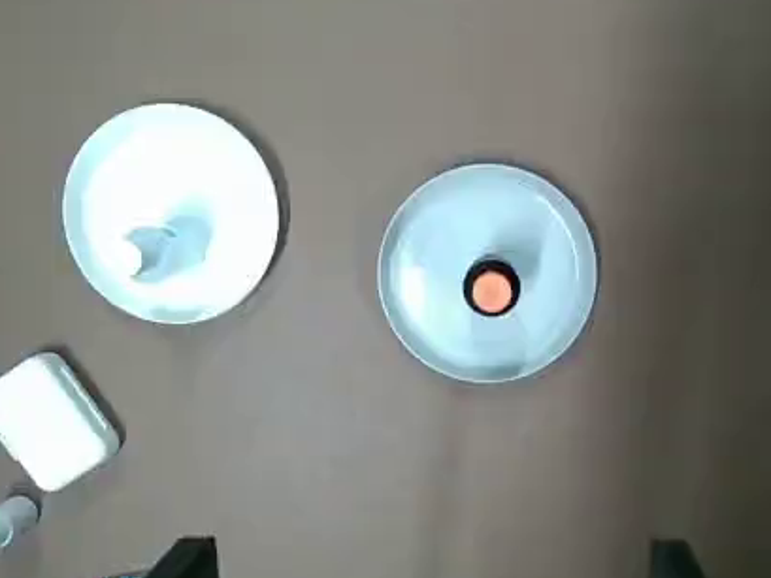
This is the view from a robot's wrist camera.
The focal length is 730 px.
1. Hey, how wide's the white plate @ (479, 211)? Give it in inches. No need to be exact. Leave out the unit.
7
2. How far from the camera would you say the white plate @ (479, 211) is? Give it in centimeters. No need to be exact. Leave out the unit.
62
